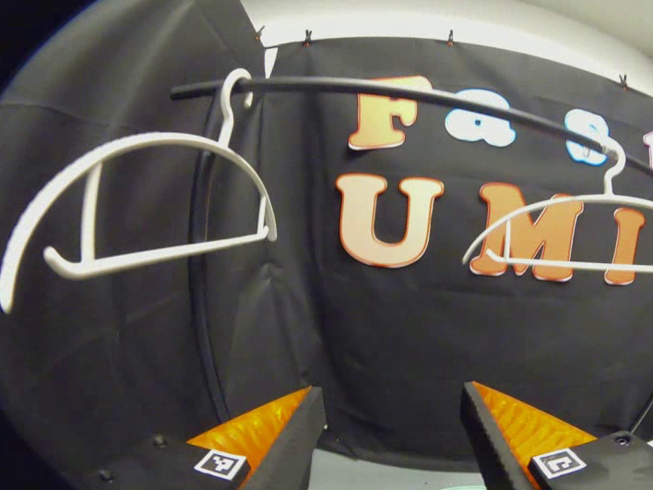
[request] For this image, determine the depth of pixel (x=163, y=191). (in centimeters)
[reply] 57.2 centimeters.
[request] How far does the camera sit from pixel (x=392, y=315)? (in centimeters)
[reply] 87.5 centimeters.
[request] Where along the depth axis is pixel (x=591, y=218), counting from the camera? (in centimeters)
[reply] 61.6 centimeters.
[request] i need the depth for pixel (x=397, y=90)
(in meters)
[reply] 0.236 meters.
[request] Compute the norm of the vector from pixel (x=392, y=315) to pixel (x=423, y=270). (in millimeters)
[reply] 188 millimeters.
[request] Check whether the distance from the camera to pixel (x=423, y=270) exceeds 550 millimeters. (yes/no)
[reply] Yes.
